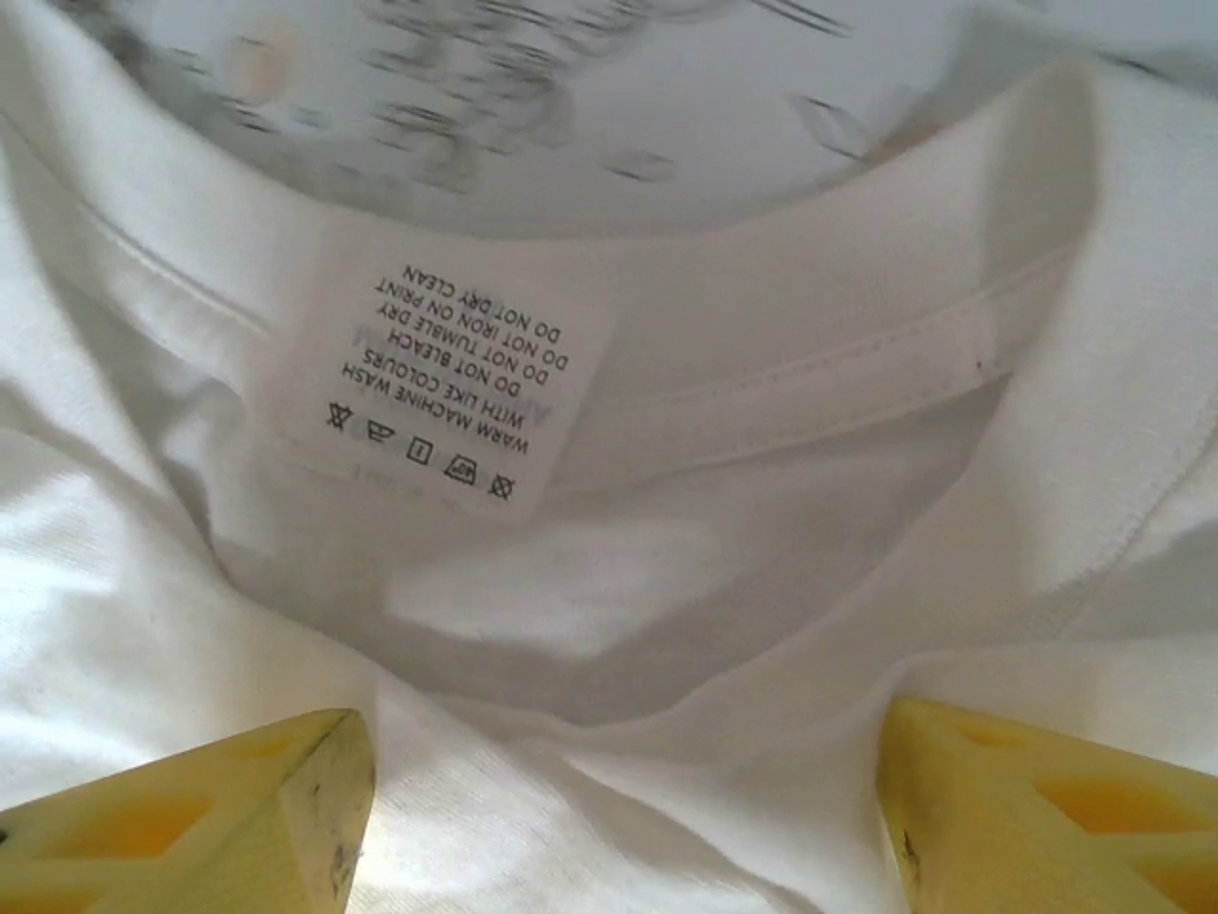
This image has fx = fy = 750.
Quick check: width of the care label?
Around 1.5 in across.
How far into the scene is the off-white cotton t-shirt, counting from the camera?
The camera is 3.8 in from the off-white cotton t-shirt.
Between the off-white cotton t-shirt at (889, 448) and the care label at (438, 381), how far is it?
About 2.4 in, straight-line.
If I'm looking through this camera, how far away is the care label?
Approximately 4.0 in.
